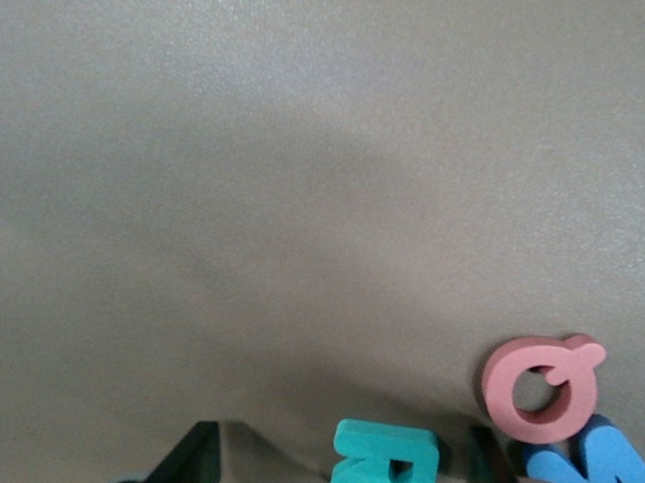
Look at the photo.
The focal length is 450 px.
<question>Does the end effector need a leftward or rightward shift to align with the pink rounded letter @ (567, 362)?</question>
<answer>I'm going with right.</answer>
